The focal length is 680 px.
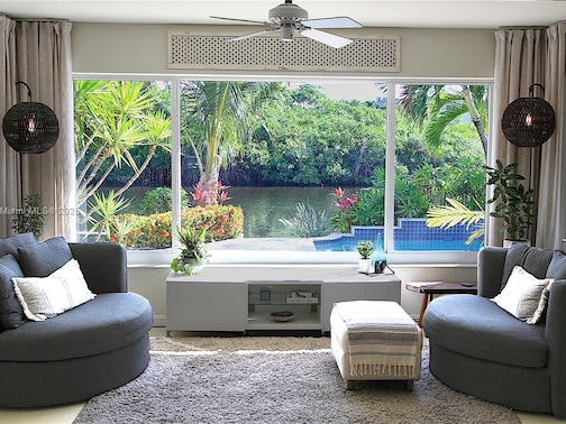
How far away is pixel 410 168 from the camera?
5903 mm

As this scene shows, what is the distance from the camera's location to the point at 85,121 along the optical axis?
575cm

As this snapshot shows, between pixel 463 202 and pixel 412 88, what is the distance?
1.09 metres

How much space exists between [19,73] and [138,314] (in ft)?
7.84

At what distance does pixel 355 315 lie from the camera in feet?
13.9

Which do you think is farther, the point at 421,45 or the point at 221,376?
the point at 421,45

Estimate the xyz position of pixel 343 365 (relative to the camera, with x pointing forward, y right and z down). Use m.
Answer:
(4.08, 0.36, 0.92)

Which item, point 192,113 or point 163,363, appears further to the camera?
point 192,113

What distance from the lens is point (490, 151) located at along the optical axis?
579cm

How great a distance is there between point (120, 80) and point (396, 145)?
2406 mm

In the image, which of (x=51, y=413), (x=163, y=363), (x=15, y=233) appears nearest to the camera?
(x=51, y=413)

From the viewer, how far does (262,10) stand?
5.00 m

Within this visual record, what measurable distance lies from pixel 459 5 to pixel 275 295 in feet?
8.66

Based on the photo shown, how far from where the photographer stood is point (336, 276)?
5423 millimetres

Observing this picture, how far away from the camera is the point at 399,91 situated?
5.83 m

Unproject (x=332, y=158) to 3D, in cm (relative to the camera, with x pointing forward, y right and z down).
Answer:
(591, 43, -46)

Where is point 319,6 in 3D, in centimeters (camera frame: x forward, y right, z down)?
(481, 26, -146)

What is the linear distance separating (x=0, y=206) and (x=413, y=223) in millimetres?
3400

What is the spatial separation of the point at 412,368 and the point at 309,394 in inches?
24.9

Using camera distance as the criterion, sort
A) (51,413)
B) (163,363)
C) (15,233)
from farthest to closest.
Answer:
(15,233)
(163,363)
(51,413)

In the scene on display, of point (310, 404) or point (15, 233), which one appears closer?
point (310, 404)

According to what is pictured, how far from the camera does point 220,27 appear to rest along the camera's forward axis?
18.2 ft

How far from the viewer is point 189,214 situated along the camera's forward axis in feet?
19.4
